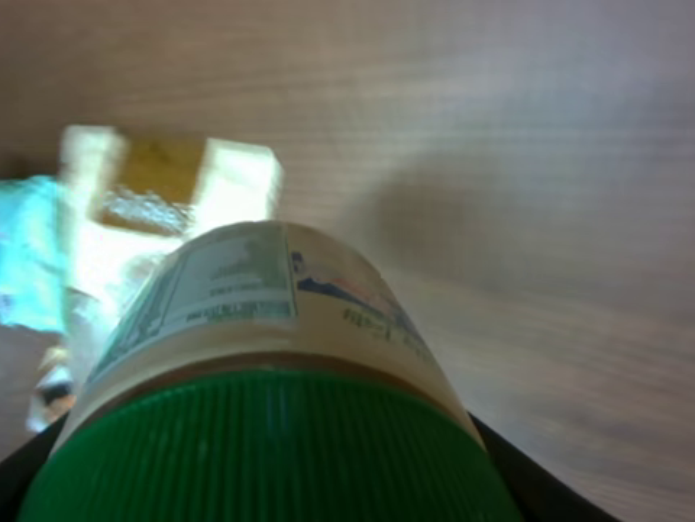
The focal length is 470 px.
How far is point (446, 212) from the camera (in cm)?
26.1
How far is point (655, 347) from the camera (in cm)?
23.5
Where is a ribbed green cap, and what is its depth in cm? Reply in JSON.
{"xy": [261, 444], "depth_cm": 5.3}
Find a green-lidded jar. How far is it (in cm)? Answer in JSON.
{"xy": [267, 411], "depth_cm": 5.7}
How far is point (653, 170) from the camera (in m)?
0.224
